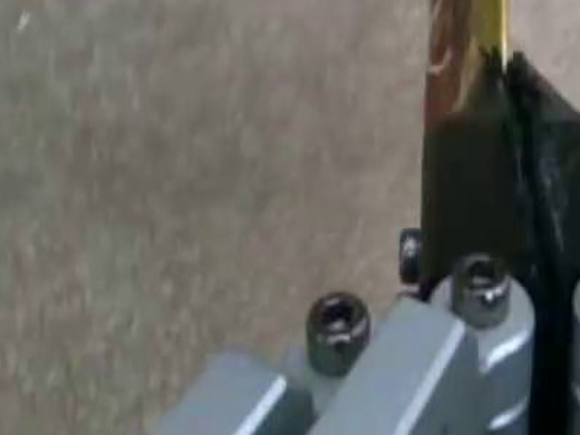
Camera distance of point (236, 195)?
Options: 13.2 centimeters | 7.2 centimeters | 24.0 centimeters | 43.8 centimeters
24.0 centimeters
Find the depth of point (64, 306).
Options: 47.4 centimeters | 21.6 centimeters
21.6 centimeters
From this vantage point, how far off is point (290, 200)?
Options: 7.0 centimeters | 13.1 centimeters | 24.7 centimeters | 46.4 centimeters
24.7 centimeters
I want to know how far point (307, 47) is from the camera.
Options: 26.0 centimeters | 49.8 centimeters
26.0 centimeters
how far is point (64, 306) from point (236, 195) in real life
Options: 3.2 centimeters | 1.9 centimeters | 5.5 centimeters
5.5 centimeters
